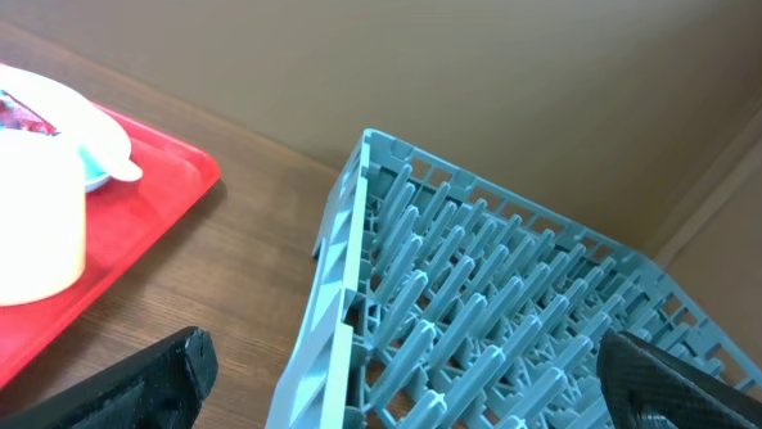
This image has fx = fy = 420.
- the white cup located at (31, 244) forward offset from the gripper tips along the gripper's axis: 128 millimeters
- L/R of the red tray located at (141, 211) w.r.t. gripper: left
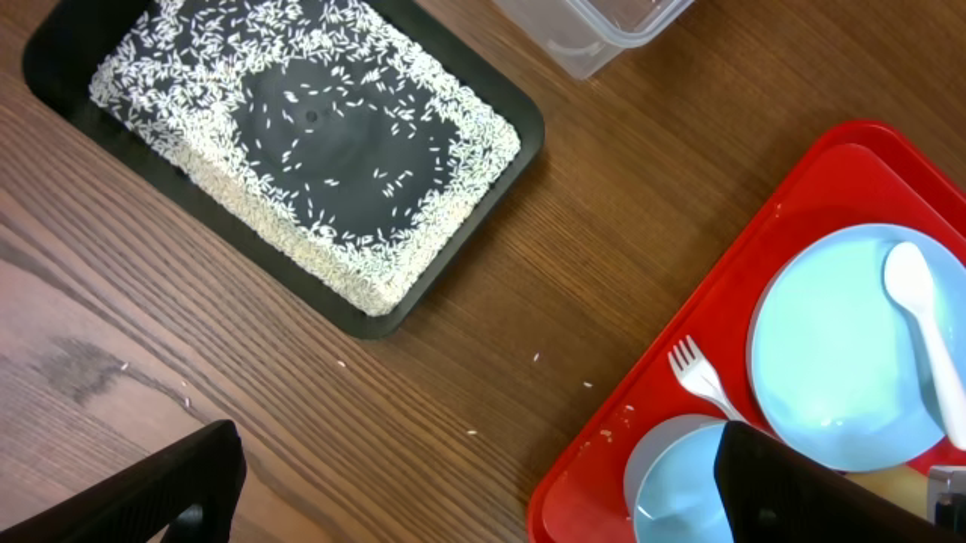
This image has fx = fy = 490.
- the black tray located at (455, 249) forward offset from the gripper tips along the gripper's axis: 236 millimeters
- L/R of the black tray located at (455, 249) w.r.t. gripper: left
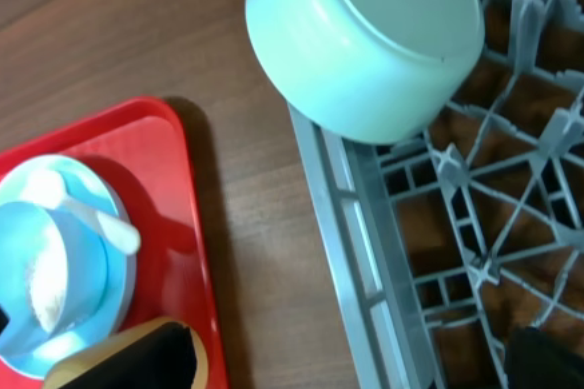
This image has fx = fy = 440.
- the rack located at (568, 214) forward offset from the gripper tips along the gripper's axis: 141 millimeters
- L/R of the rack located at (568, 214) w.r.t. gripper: right
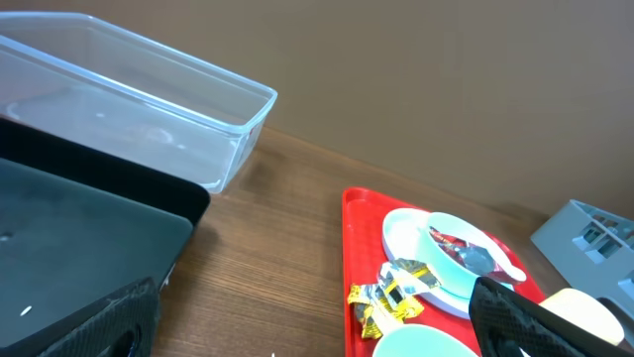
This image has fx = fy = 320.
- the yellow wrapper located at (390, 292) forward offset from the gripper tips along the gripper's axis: 156 millimeters
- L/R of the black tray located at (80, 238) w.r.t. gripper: left
